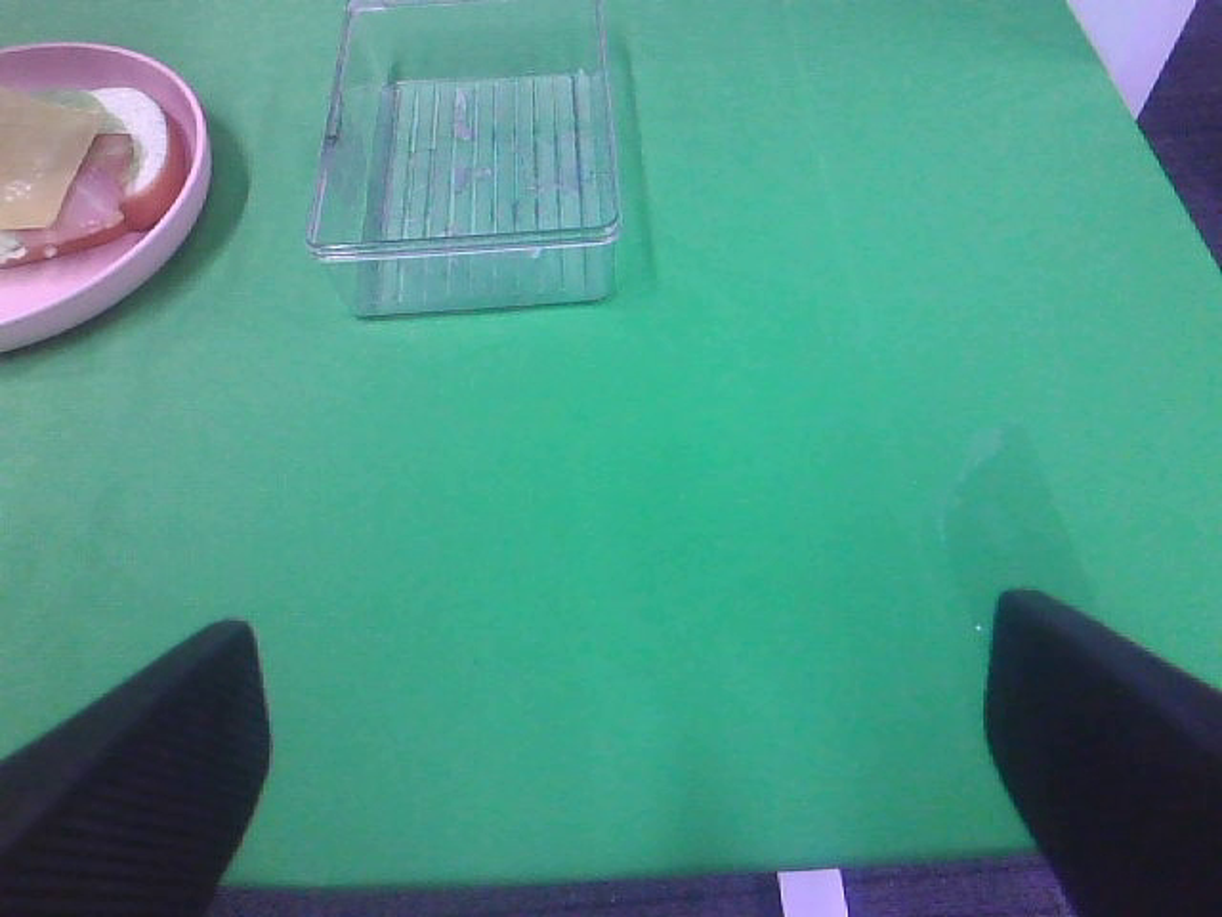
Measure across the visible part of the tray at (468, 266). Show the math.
Physical span ≈ 14.1 cm
Edge pixels: (321, 159), (617, 159)
Span in pixels = 617 − 321 = 296 px
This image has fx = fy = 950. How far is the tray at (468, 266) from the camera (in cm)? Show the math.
Distance = focal length × physical span ÷ span in pixels = 950 × 14.1 ÷ 296 = 45.3 cm
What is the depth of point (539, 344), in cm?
42.4
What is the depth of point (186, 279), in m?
0.45
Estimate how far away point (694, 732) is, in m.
0.33
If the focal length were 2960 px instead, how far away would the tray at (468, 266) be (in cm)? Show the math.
Distance = focal length × physical span ÷ span in pixels = 2960 × 14.1 ÷ 296 = 141.0 cm
